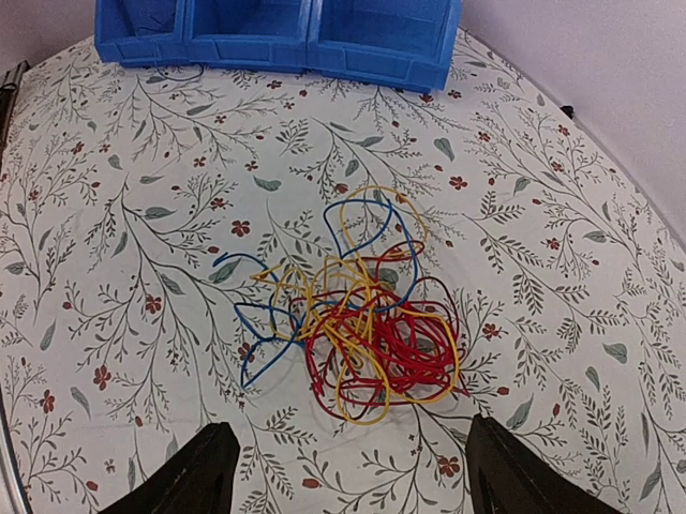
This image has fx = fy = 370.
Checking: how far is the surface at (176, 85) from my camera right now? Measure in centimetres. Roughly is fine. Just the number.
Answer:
39
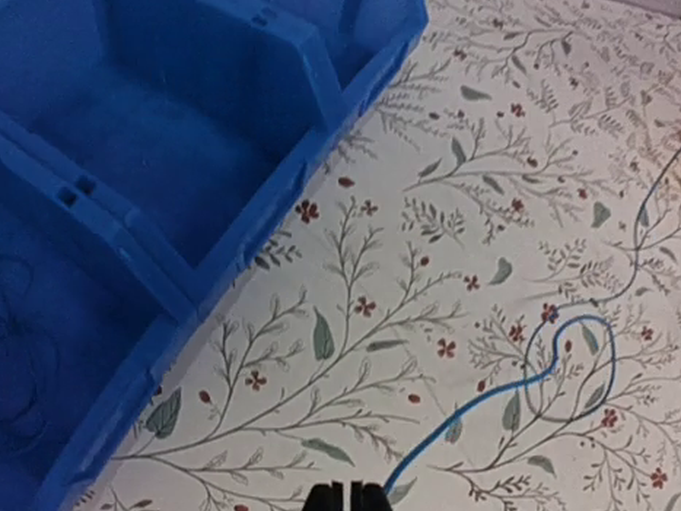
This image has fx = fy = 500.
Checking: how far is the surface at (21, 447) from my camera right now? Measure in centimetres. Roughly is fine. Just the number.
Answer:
24
